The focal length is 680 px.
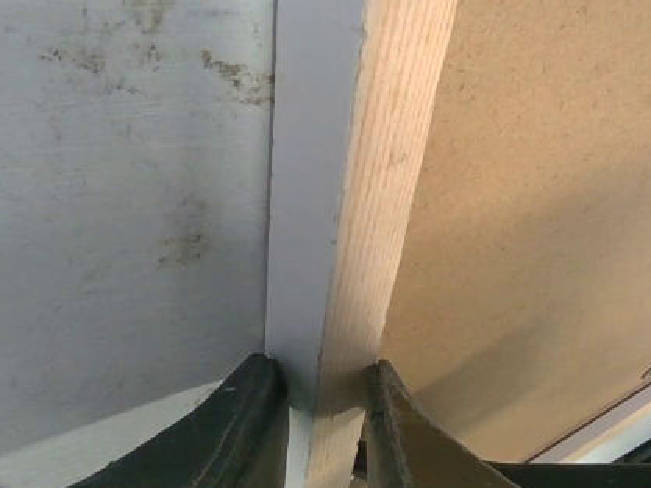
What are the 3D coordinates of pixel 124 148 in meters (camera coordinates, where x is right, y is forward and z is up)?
(-0.029, 0.099, 0.014)

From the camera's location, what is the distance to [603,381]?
0.297 meters

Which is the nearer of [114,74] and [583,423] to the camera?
[114,74]

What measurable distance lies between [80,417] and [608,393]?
0.863 feet

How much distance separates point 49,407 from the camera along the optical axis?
0.123 metres

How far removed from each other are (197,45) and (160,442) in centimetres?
5.5

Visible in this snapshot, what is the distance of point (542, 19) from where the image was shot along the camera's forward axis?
12.5 centimetres

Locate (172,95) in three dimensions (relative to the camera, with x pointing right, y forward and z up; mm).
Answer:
(-22, 98, 21)

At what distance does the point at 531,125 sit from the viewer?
0.143 metres

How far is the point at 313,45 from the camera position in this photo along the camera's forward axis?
97mm

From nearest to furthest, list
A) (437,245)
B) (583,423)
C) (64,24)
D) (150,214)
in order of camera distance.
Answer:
(64,24) → (150,214) → (437,245) → (583,423)

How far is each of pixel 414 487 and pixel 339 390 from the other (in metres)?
0.066

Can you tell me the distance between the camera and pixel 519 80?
0.433ft

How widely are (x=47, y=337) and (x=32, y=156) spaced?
35 millimetres

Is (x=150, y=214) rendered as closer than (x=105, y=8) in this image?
No

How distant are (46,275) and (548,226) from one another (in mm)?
122

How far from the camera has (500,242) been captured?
0.165m

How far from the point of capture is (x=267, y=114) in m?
0.109

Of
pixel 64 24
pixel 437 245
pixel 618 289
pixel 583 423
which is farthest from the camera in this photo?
pixel 583 423

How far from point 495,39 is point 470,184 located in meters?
0.032

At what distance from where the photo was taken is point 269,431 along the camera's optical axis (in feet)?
0.320

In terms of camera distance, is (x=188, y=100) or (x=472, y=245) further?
(x=472, y=245)

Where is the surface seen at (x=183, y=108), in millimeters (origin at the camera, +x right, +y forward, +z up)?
(-21, 100, 20)
